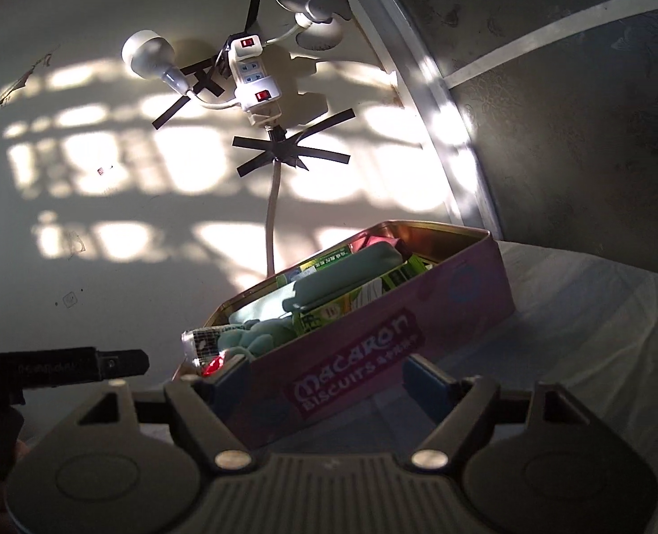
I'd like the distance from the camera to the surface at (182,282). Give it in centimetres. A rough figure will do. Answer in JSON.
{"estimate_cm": 56}

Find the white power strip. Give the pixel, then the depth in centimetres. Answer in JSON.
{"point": [254, 82], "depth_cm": 47}

